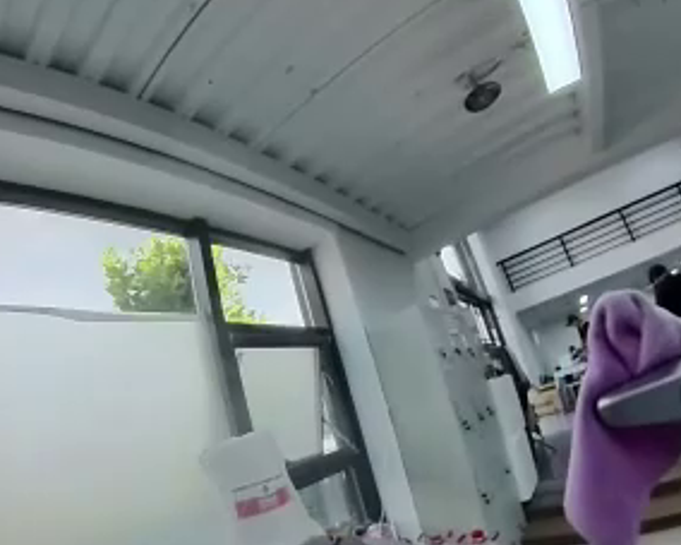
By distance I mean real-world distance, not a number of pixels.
need distance pixel (543, 476) to pixel (217, 380)
Answer:
approximately 3.52 m
Work out how much farther pixel (495, 128) lies from the camera than pixel (495, 478) does.
Answer:
approximately 0.44 m
How far from the camera would you say pixel (543, 476) is?
Answer:
approximately 3.14 m
